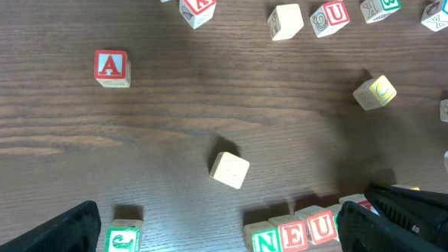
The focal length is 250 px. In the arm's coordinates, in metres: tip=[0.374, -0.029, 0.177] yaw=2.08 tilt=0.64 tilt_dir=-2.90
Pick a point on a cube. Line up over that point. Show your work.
Cube: at (112, 67)
Going straight down, the gripper lands at: (183, 183)
Gap right in the picture ≈ -0.075 m
Gap up in the picture ≈ 0.115 m
Picture right, in the arm's axes = (cos(yaw), sin(yaw)) = (cos(2.08), sin(2.08)) = (-0.487, 0.873)
Picture up, in the arm's axes = (-sin(yaw), cos(yaw)) = (-0.873, -0.487)
Move = gap right × picture right + gap up × picture up = -0.075 × (-0.487, 0.873) + 0.115 × (-0.873, -0.487) = (-0.064, -0.121) m
Goal = tip + move = (0.374, -0.029) + (-0.064, -0.121) = (0.310, -0.150) m
Distance to move = √((-0.064)² + (-0.121)²) = 0.137 m
Lined up already (within 0.02 m)? 0.137 ≥ 0.02, so no
